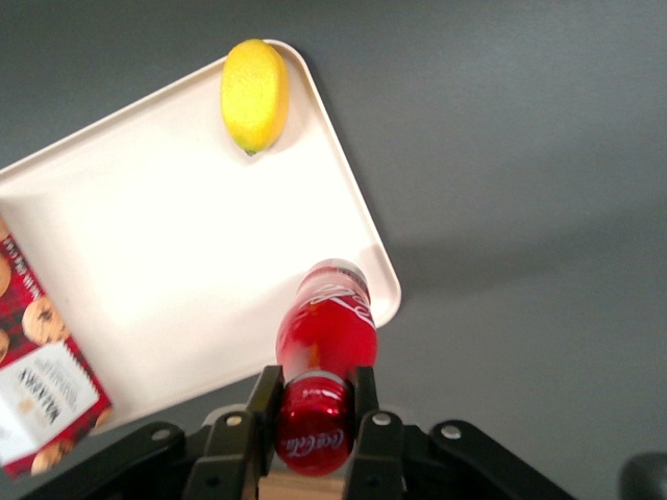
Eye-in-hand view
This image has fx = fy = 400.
distance from camera to the red coke bottle at x=324, y=331? About 7.4 inches from the camera.
How far does the yellow lemon at x=255, y=97 sit from the point at x=261, y=277? 6.1 inches or so.
At what distance from the camera does the cream-white tray at x=134, y=251 appear? I'd estimate 14.4 inches.
Given 17 inches, is the yellow lemon at x=255, y=97 nearer the camera than that? Yes.
What's the z-distance of the long dark-red cookie box at x=36, y=360 from the camera? The depth is 13.5 inches.
